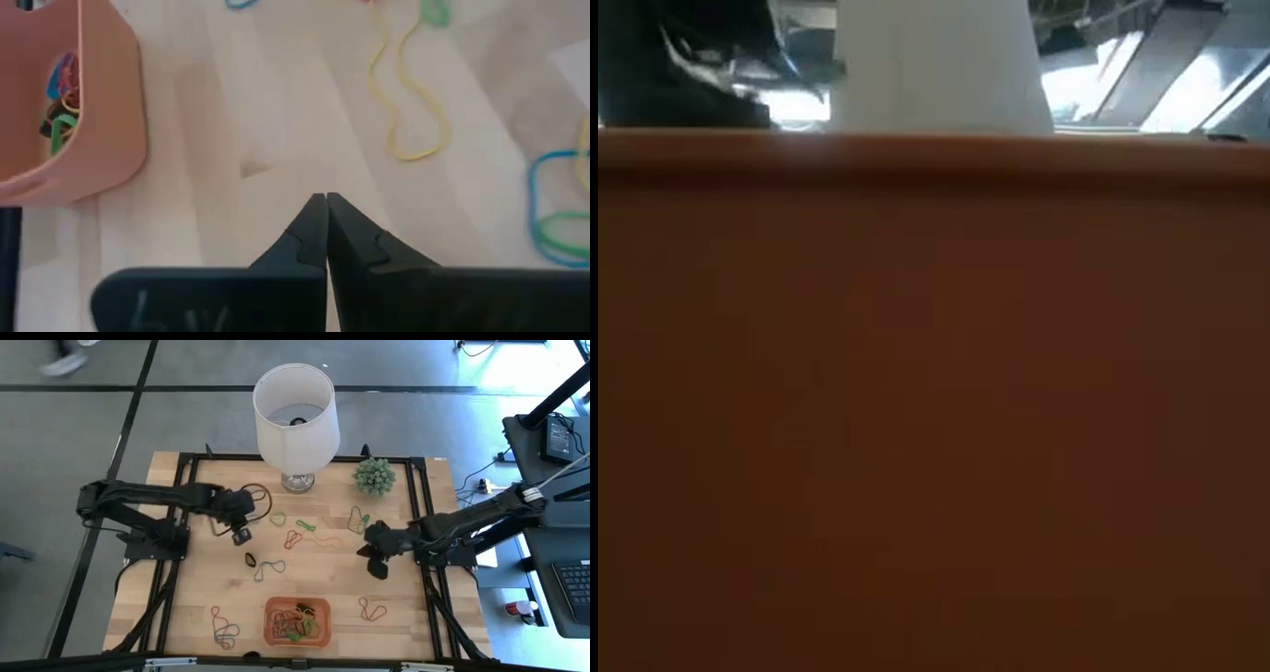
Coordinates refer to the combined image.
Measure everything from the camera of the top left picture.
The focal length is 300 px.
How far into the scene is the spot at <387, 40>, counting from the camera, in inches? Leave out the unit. 9.4
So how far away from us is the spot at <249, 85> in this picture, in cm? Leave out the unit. 26.3
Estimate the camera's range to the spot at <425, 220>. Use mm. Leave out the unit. 194
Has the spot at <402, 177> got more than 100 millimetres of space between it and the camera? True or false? True.
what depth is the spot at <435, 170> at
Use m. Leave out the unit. 0.201
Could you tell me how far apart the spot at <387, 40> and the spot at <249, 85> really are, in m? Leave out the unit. 0.120
